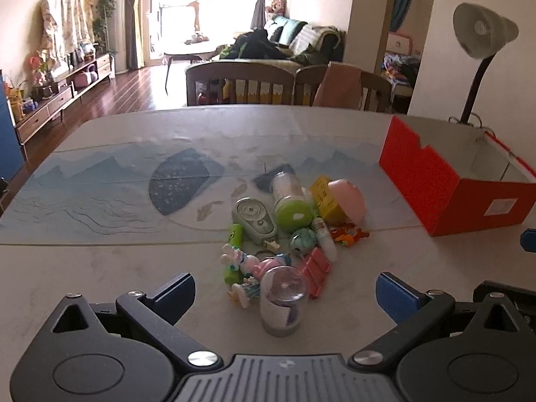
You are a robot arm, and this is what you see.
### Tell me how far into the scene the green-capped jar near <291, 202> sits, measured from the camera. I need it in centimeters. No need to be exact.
around 35 cm

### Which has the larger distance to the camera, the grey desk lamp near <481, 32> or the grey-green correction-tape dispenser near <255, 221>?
the grey desk lamp

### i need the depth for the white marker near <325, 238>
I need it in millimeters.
around 337 mm

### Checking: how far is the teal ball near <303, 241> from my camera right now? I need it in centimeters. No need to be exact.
around 33 cm

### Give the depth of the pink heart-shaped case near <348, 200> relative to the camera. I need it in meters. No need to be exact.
around 0.36 m

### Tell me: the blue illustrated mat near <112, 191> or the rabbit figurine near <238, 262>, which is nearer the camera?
the rabbit figurine

